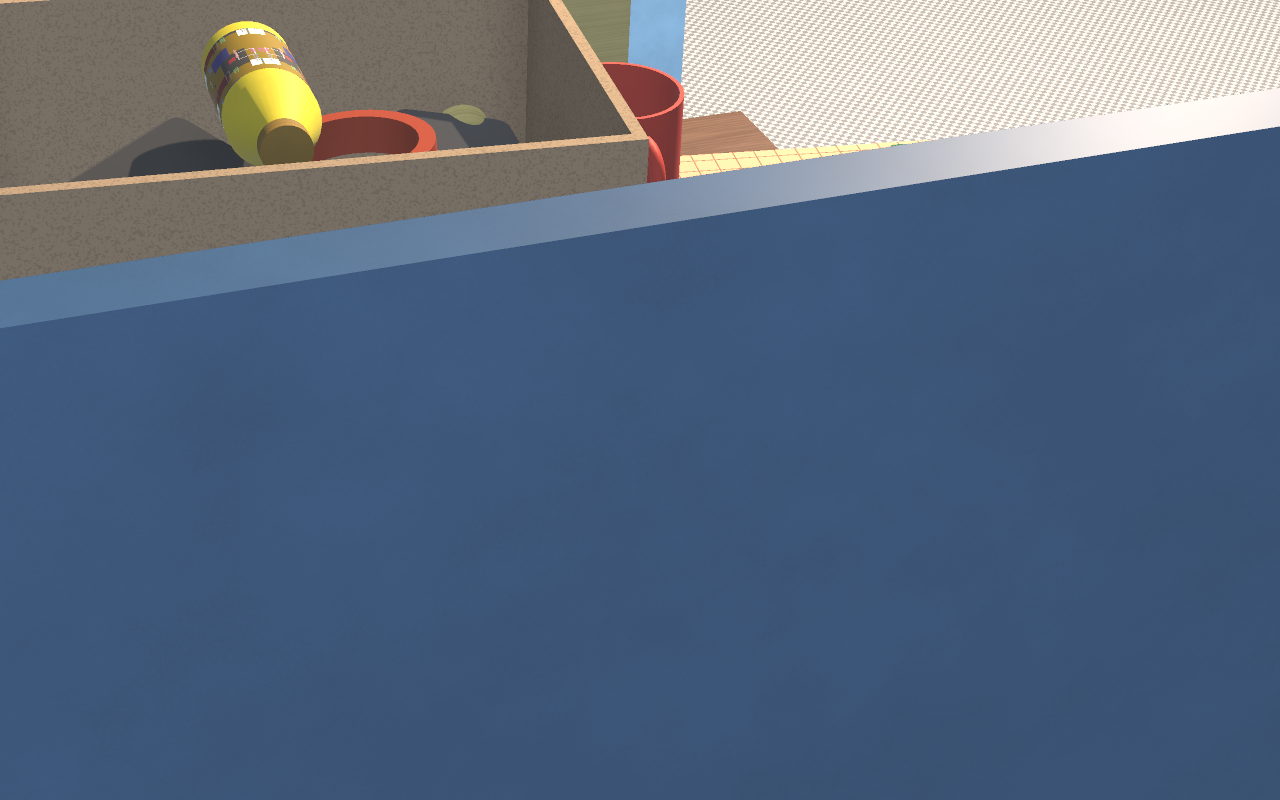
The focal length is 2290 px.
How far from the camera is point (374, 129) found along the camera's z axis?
1392 mm

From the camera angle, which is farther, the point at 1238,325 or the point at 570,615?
the point at 1238,325

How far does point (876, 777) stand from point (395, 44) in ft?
3.010

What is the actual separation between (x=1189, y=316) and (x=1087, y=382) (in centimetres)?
3.3

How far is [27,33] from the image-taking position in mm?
1417

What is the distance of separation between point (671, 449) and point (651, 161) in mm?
935

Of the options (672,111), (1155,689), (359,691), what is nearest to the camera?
(359,691)

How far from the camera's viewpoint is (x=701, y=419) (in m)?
0.572

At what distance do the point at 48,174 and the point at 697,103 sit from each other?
2043 mm

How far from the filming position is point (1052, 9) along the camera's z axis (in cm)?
380.4

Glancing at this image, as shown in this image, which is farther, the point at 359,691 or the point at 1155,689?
the point at 1155,689

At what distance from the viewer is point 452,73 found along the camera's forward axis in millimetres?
1513

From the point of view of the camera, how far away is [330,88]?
1.494m

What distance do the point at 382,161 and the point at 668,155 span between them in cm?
32.9

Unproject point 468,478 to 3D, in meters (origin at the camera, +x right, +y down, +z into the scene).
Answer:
(-0.041, 0.019, 0.553)

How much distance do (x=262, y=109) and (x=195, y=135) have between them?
0.144 meters

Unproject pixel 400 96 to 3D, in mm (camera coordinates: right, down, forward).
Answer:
(-158, -201, 1511)

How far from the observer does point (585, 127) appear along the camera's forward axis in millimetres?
1392

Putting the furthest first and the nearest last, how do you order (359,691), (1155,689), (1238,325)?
1. (1155,689)
2. (1238,325)
3. (359,691)

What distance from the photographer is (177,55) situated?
1.452 m

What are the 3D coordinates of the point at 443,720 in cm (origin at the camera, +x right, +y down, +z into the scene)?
(-5.1, 8.3, 59.1)

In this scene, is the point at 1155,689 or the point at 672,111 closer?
the point at 1155,689

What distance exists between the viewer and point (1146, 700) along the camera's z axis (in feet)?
2.298
